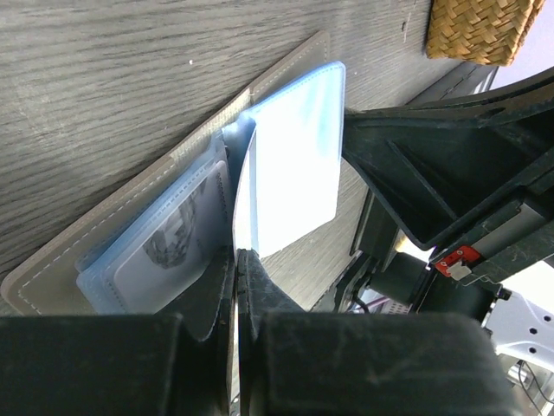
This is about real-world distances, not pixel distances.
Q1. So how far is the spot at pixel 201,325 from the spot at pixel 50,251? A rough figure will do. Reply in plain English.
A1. approx 2 inches

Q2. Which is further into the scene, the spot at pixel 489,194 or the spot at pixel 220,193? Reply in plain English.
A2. The spot at pixel 489,194 sits farther back.

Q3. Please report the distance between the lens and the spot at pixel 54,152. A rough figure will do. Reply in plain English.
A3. The camera is 3 inches from the spot at pixel 54,152.

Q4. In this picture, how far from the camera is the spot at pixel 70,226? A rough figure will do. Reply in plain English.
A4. Close to 4 inches.

